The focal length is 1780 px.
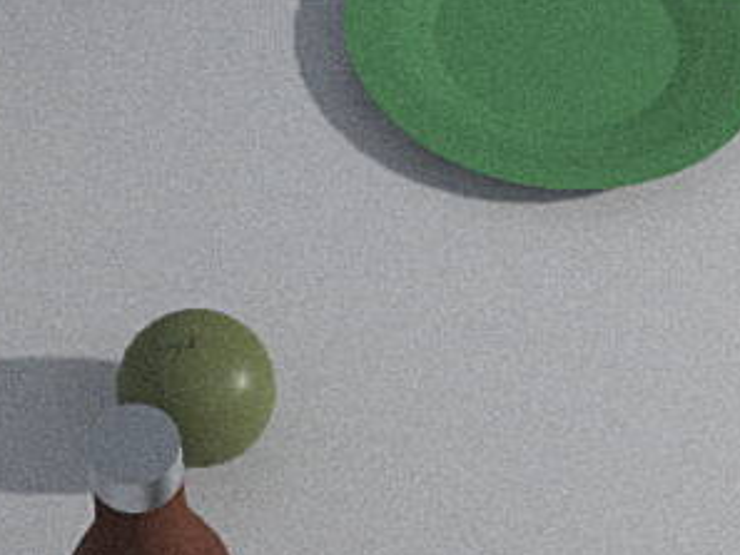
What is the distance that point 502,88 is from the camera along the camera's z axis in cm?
96.4

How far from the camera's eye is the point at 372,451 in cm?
83.1

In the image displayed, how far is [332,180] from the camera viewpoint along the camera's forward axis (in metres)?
0.93

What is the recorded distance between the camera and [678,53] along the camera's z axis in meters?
0.98

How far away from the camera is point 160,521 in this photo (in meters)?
0.57
